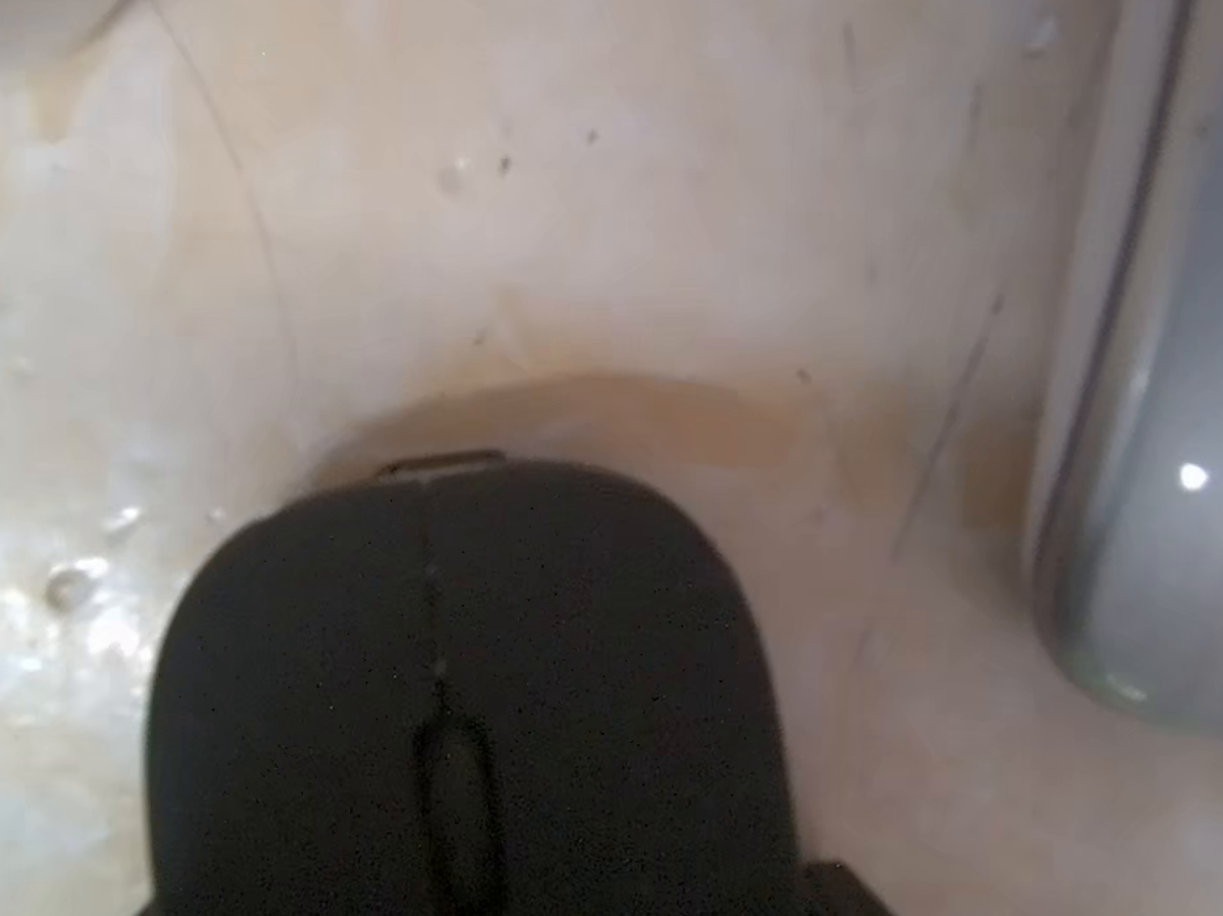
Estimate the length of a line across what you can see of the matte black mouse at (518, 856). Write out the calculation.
Real span ≈ 5.4 cm
Opposite edges: (157, 889), (793, 831)
Span in pixels = √((793 − 157)² + (889 − 831)²) = 639 px
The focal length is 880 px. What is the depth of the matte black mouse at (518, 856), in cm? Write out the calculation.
Distance from the camera = focal length × real span ÷ span in pixels = 880 × 5.4 ÷ 639 = 7.4 cm
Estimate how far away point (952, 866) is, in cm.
9.8
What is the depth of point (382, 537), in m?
0.074
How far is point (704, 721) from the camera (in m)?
0.075
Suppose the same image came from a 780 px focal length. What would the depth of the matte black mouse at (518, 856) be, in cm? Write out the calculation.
Distance from the camera = focal length × real span ÷ span in pixels = 780 × 5.4 ÷ 639 = 6.6 cm
